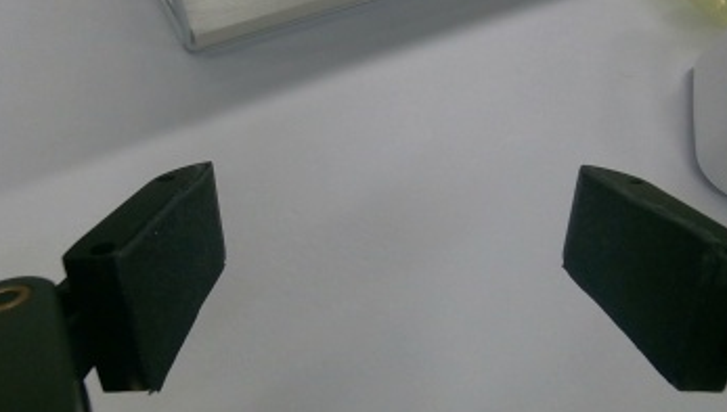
The camera is separated from the spot at pixel (147,13) by 26.3cm.
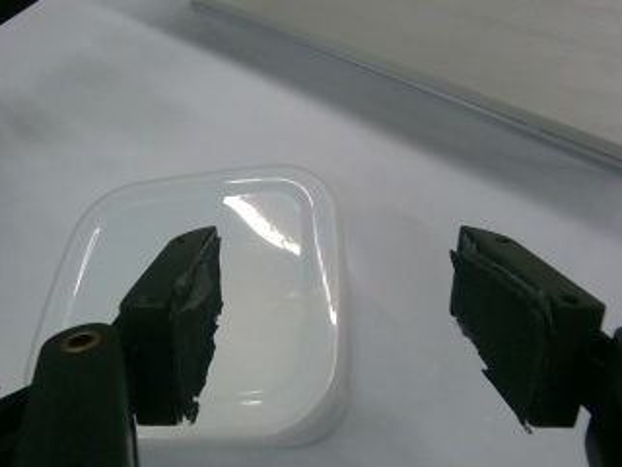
The camera is separated from the spot at pixel (566,392) by 7.1cm.
